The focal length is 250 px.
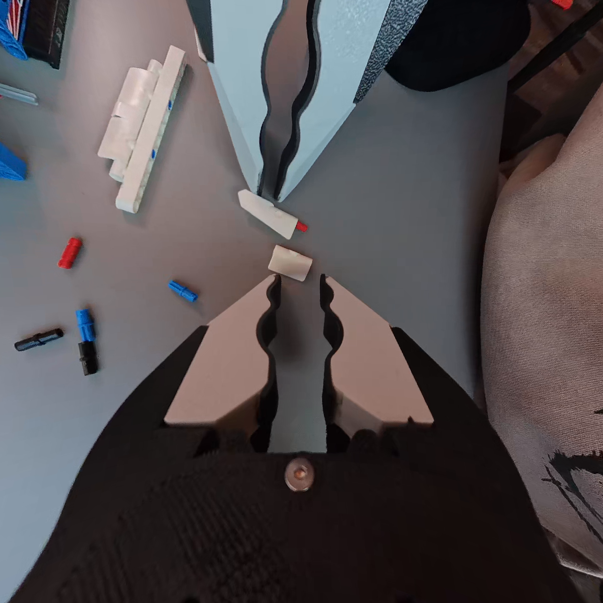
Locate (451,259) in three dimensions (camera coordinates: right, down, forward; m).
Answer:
(0.119, -0.033, 0.201)

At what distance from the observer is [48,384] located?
0.391ft

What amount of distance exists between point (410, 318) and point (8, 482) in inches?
9.05

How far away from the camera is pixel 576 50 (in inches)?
57.25

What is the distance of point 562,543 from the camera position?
0.714 ft

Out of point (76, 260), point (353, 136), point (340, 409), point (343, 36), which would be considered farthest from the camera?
point (353, 136)

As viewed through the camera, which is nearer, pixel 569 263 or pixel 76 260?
pixel 76 260

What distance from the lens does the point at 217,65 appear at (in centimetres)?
9.8

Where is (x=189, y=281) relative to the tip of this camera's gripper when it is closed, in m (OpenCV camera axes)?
(-0.063, 0.003, -0.010)

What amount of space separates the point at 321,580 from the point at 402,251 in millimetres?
184

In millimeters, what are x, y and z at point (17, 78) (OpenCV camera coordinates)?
(-143, -113, 128)

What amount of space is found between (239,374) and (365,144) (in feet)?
0.623

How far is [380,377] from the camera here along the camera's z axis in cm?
7.5

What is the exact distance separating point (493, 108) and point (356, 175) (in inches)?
6.67

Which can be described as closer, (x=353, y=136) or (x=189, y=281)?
(x=189, y=281)

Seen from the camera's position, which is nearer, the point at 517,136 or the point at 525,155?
the point at 525,155

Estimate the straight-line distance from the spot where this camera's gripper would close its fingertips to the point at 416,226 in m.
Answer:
0.106

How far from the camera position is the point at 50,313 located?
0.122 metres

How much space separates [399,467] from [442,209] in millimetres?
208

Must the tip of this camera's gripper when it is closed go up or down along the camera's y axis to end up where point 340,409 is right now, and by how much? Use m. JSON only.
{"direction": "down", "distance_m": 0.045}

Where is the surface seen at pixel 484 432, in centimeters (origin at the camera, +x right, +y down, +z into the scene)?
(4.5, 3.2, 6.2)

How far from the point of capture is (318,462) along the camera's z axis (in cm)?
5.2

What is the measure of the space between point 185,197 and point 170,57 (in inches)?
3.14

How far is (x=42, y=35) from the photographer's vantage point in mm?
127

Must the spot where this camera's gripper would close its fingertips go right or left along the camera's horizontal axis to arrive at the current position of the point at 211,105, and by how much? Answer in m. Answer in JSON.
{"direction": "left", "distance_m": 0.056}

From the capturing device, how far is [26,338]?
4.66 inches

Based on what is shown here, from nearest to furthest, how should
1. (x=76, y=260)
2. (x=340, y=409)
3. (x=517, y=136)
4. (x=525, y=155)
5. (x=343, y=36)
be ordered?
(x=340, y=409) → (x=343, y=36) → (x=76, y=260) → (x=525, y=155) → (x=517, y=136)
